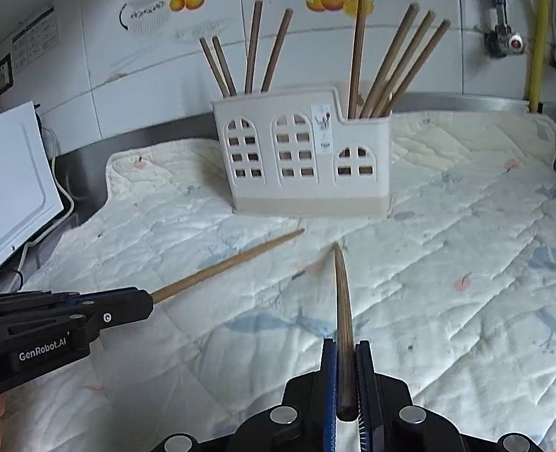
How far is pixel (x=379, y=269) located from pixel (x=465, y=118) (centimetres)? Roughly 31.4 cm in a straight line.
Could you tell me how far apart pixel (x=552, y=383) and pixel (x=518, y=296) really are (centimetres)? Roughly 8.4 cm.
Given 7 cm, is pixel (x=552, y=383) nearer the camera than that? no
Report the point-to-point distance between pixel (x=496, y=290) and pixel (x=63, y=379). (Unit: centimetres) Roughly 35.2 cm.
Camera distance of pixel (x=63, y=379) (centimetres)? Its depth is about 21.4 cm.
